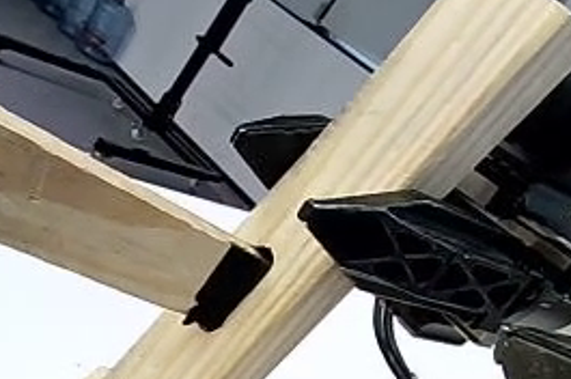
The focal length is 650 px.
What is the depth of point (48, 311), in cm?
37.7
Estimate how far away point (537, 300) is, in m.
0.209
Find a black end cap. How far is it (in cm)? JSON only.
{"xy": [242, 270], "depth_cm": 19.7}
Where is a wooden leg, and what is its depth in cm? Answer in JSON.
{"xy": [496, 44], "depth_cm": 17.9}
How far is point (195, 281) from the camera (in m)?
0.195
